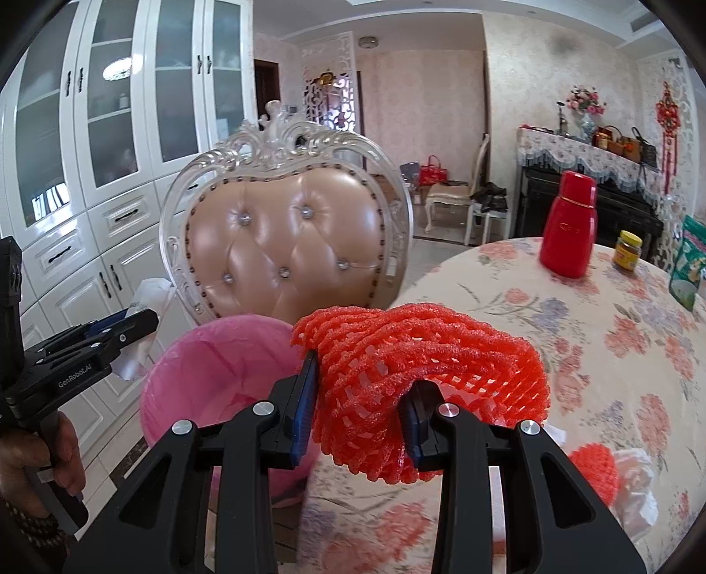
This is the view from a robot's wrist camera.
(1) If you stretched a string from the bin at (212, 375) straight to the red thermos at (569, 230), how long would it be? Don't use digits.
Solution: Seventy-five centimetres
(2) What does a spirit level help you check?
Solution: Whether a surface is level or plumb
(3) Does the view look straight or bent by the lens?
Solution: Bent, with a wide fisheye look
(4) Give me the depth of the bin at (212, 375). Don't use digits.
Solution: Thirty-seven centimetres
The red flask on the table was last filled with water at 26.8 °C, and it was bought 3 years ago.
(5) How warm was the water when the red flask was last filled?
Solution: The water was at 26.8 °C.
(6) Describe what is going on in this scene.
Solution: A black gripper holds a piece of red foam netting beside a round table with a floral cloth, while a second hand-held gripper on the left holds something whitish. A pink bin stands in front of an ornate tufted chair, with tall white cabinets behind it. Further back are a mantel with flowers and bags on it, and another room.
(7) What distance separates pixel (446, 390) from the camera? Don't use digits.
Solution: Eight centimetres
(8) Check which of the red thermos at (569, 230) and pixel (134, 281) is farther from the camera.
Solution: Pixel (134, 281)
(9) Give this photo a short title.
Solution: Tidying up in a dining room
